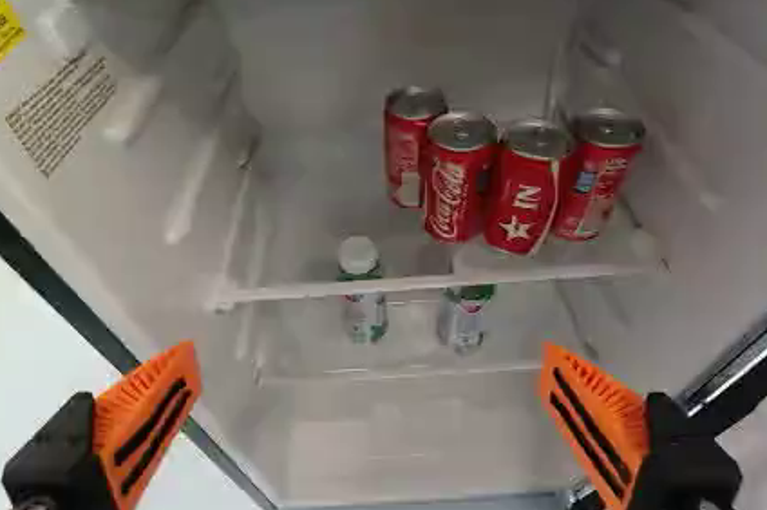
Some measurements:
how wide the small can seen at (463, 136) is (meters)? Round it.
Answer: 0.05m.
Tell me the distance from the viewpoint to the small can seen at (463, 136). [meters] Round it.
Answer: 0.34m.
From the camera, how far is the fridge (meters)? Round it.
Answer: 0.27m.
